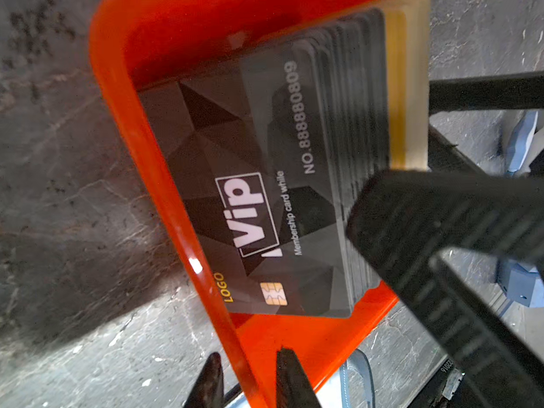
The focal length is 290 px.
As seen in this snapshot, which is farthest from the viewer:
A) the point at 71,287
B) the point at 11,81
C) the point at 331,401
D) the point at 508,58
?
the point at 508,58

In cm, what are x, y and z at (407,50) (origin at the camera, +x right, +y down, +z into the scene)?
(3.3, -3.5, 7.3)

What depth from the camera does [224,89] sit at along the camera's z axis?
0.073 metres

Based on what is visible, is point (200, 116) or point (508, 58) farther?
point (508, 58)

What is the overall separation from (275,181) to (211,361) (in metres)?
0.055

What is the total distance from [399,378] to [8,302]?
32.3cm

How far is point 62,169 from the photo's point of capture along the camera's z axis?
7.9cm

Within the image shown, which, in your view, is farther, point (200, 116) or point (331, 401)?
point (331, 401)

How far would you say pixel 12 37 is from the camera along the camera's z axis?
0.066 metres

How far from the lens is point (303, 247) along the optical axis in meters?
0.089

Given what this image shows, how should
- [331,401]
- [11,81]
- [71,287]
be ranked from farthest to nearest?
[331,401] > [71,287] > [11,81]

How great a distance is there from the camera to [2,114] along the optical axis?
0.224 ft

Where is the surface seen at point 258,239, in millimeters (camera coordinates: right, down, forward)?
(-4, 10, 91)

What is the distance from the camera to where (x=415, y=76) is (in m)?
0.076

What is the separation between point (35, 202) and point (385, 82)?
3.83 inches

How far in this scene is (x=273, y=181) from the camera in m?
0.082

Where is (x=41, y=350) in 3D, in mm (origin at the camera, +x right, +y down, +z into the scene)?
(-73, 43, 87)

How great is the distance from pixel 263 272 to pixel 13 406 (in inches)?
3.46

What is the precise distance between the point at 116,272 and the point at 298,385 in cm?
6.7

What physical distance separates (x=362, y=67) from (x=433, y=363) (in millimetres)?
383

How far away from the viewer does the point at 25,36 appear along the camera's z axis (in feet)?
0.222

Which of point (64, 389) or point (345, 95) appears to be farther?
point (64, 389)

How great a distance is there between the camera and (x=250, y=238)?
0.298 feet
